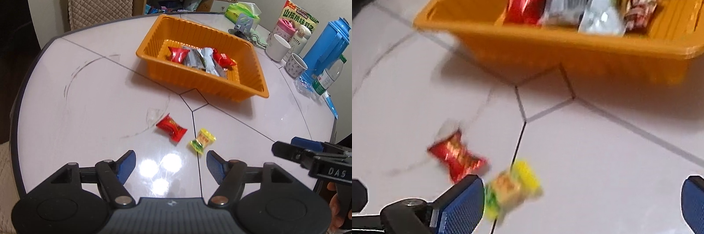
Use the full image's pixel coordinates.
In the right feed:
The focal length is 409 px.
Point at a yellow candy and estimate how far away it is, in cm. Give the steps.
Location: (514, 187)
Endpoints: (498, 174), (517, 206)
Size in the image = √((517 − 498)² + (206 − 174)²) = 37 px
Physical size ≈ 2.7 cm
Depth = focal length × physical size ÷ size in the image = 409 × 2.7 ÷ 37 = 29.8 cm
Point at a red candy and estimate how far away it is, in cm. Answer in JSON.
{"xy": [457, 155], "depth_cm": 30.8}
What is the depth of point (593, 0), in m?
0.37
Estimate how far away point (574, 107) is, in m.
0.33
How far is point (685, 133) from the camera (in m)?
0.28
